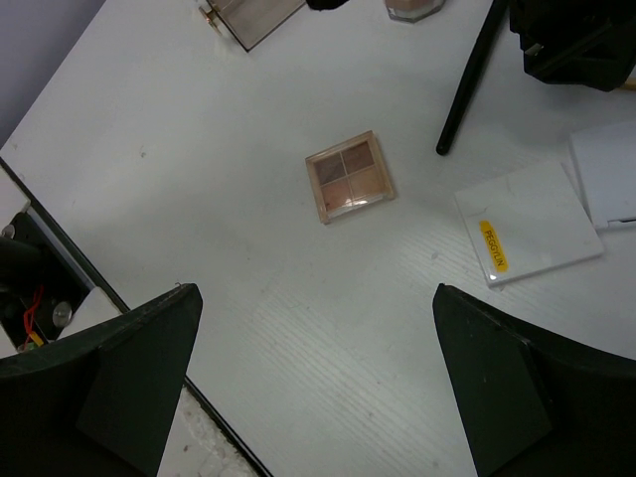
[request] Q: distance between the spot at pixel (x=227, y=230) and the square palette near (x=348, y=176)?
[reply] 0.133 m.
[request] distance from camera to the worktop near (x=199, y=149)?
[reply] 0.437 m.
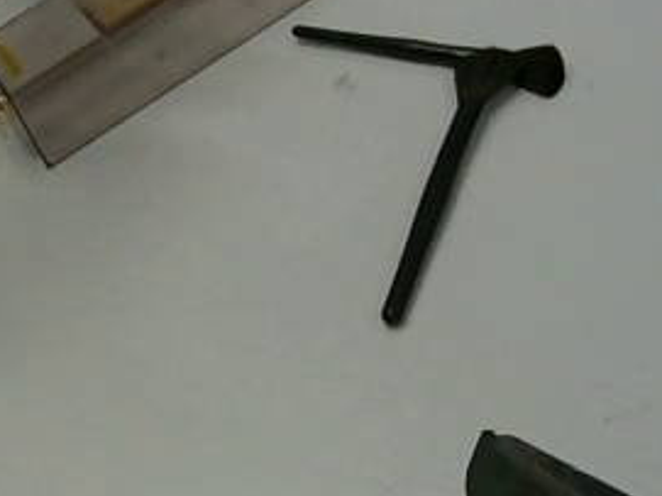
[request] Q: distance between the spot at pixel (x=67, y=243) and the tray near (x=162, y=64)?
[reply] 0.140 m.
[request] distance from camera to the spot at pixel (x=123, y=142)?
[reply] 0.614 m.
